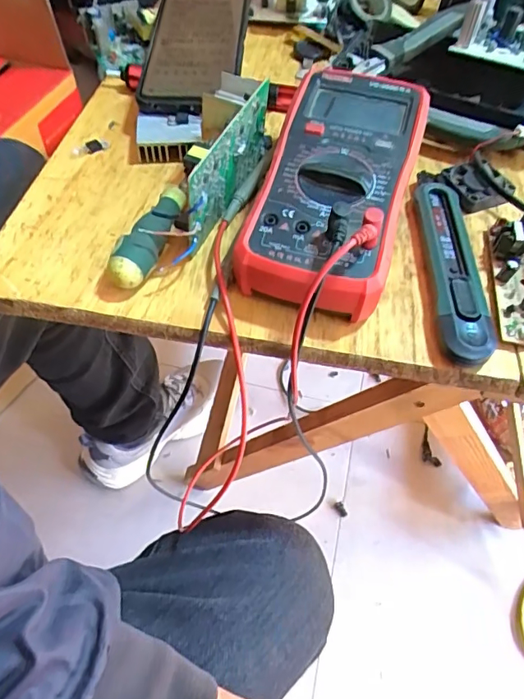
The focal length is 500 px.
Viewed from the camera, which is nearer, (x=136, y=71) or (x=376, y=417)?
(x=136, y=71)

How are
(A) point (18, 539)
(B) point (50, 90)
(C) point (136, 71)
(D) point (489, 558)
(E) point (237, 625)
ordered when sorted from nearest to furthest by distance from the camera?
(A) point (18, 539) < (E) point (237, 625) < (C) point (136, 71) < (D) point (489, 558) < (B) point (50, 90)

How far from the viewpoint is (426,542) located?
29.91 inches

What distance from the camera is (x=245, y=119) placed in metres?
0.32

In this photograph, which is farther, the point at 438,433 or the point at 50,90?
the point at 50,90

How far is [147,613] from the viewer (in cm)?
33.7

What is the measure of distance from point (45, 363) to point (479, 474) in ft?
1.75

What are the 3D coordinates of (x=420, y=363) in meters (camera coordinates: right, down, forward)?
(0.090, 0.008, 0.285)

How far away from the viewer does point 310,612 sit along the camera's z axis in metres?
0.37

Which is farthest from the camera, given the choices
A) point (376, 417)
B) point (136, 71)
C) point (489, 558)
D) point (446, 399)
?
point (489, 558)

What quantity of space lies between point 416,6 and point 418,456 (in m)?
0.63

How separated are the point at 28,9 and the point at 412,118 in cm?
81.6

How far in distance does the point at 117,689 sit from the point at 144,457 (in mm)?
511

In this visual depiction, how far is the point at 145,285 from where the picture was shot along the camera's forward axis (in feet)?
1.00

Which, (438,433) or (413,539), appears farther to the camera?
(413,539)

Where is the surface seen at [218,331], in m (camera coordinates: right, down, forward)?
(-0.026, -0.010, 0.295)

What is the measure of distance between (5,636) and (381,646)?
0.58m

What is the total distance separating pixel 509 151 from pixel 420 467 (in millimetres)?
562

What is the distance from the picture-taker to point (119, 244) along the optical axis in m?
0.30

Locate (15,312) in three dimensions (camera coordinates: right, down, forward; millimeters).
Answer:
(-150, -22, 306)

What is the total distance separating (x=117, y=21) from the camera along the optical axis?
460 mm

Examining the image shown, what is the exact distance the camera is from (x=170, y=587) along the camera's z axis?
36.0 centimetres

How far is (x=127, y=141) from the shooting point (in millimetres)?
392
